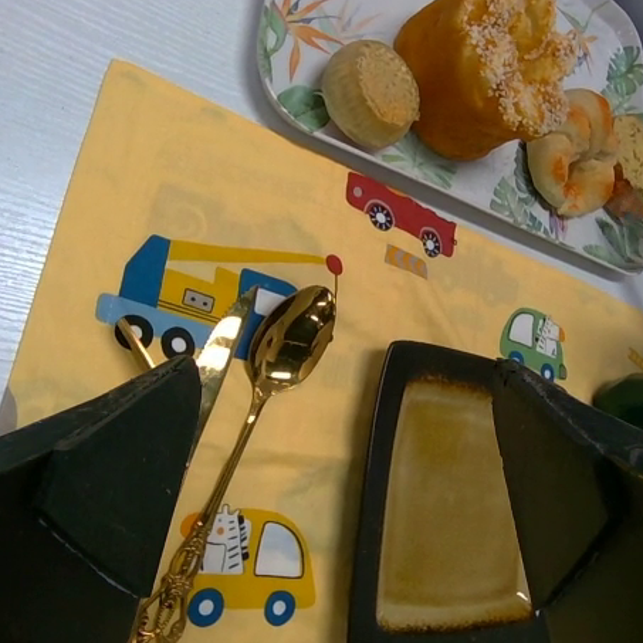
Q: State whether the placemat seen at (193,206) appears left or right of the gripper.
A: Left for the placemat seen at (193,206).
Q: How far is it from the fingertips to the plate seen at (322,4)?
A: Around 31.8 centimeters, I'd say.
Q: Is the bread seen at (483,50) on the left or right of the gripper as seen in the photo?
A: That's right.
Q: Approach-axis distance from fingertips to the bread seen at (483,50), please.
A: About 25.8 centimeters.
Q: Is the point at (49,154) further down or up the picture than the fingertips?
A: In the picture, the point at (49,154) appears further up.
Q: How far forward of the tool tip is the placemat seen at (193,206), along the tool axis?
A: Close to 15.6 centimeters.
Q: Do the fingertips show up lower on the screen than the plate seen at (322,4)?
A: Yes.
